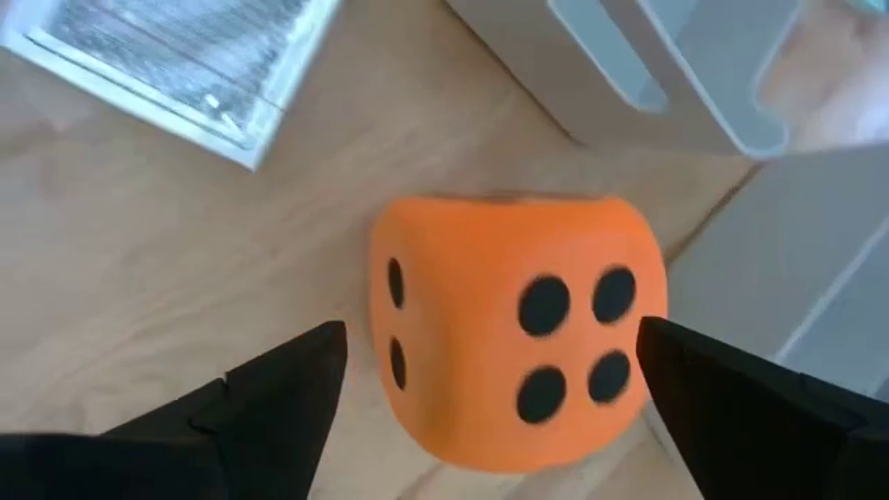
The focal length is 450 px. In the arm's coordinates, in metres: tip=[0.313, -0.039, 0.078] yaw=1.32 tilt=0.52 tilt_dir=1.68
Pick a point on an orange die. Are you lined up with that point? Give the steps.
Orange die: at (514, 325)
Where the gripper would land: (485, 330)
Offset right in the image ≈ 0.008 m
Offset up in the image ≈ 0.000 m
Image right, in the arm's axes = (cos(yaw), sin(yaw)) = (cos(1.32), sin(1.32)) = (0.248, 0.969)
Image up, in the arm's axes = (-sin(yaw), cos(yaw)) = (-0.969, 0.248)
Move = offset right · image right + offset up · image up = 0.008 · (0.248, 0.969) + 0.000 · (-0.969, 0.248) = (0.002, 0.008) m
Target = tip + move = (0.313, -0.039) + (0.002, 0.008) = (0.315, -0.031) m
Length of the move = √(0.002² + 0.008²) = 0.008 m
Lined up (within 0.02 m)? 0.008 < 0.02, so yes
